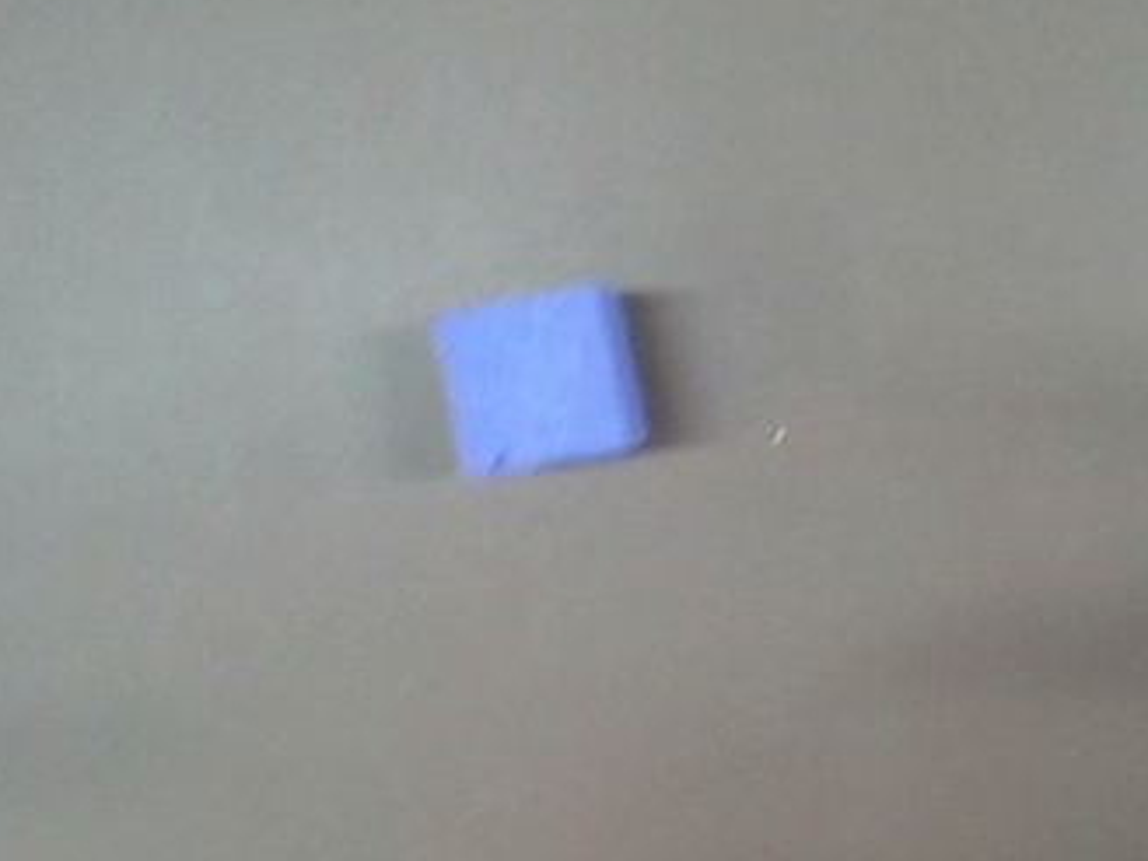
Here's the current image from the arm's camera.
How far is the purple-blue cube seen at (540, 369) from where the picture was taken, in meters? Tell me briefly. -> The purple-blue cube seen at (540, 369) sits 0.48 m from the camera.
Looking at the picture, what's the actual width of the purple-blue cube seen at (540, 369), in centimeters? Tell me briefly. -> Measured across, the purple-blue cube seen at (540, 369) comes to 7 cm.
